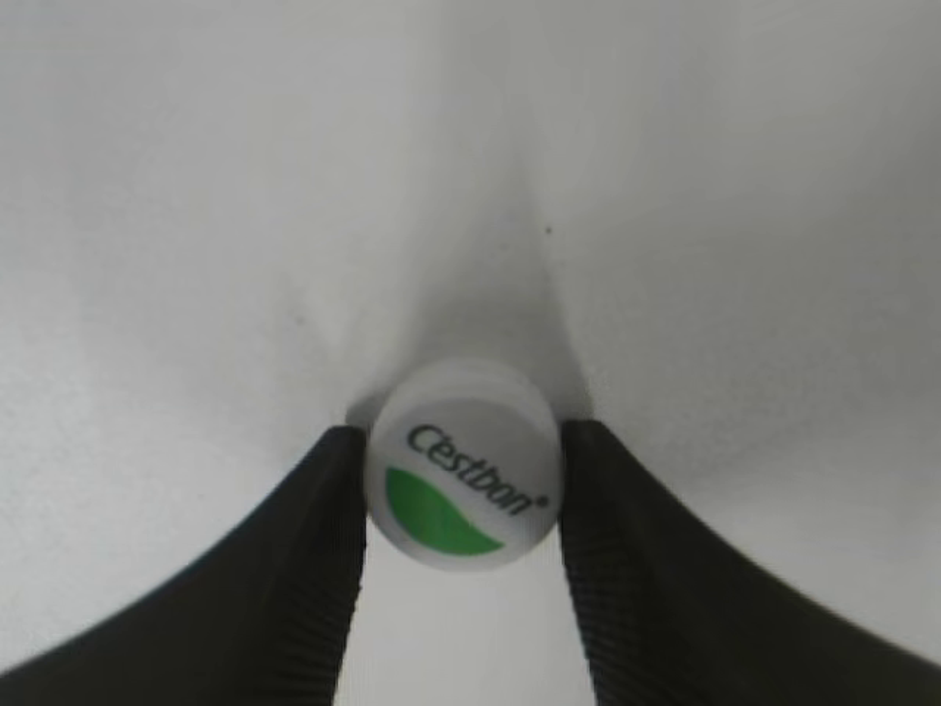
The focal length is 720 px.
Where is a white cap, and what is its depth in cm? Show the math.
Pixel: (465, 456)
Edges: (366, 464), (560, 464)
Size in pixels = 560 − 366 = 194 px
Real size ≈ 2.9 cm
Distance = focal length × real size ÷ size in pixels = 720 × 2.9 ÷ 194 = 10.8 cm
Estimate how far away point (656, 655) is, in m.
0.07
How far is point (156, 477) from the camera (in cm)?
13.7
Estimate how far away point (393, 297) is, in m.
0.12
